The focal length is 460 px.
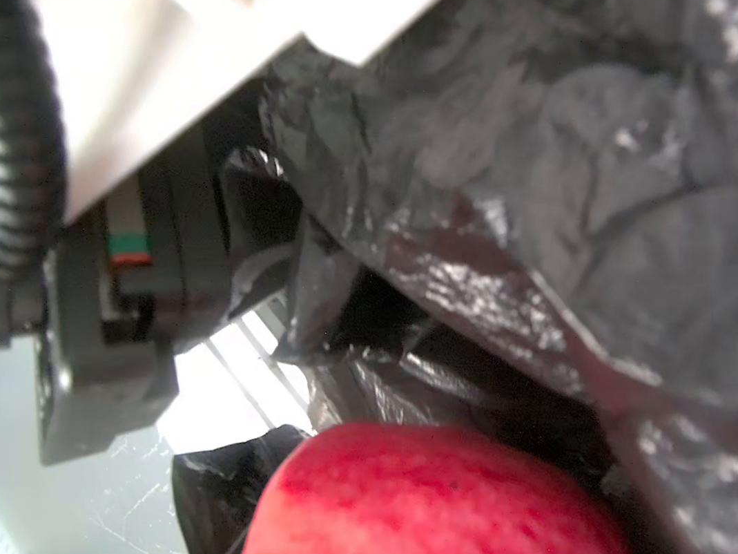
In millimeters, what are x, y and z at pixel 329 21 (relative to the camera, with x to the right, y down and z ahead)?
(-4, -28, 54)

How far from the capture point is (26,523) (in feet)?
1.619

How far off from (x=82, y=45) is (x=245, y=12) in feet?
0.064

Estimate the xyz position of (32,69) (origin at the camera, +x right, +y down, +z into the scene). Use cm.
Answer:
(-3.6, -2.1, 5.3)

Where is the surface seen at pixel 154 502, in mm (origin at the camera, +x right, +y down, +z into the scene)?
(-146, 145, 348)

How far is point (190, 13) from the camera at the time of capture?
2.08 inches

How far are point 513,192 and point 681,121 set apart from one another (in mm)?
19

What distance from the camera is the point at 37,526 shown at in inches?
18.91

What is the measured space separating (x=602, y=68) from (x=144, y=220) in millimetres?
75

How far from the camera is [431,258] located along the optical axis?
0.061 m

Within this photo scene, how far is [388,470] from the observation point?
0.226 feet

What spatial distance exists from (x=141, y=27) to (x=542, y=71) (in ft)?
0.153

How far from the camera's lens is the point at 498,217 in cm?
5.4

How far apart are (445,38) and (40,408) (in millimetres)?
97

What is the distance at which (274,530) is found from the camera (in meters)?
0.067

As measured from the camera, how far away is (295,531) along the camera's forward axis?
6.6cm

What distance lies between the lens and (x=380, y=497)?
0.067 m

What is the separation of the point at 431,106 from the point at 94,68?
40 millimetres
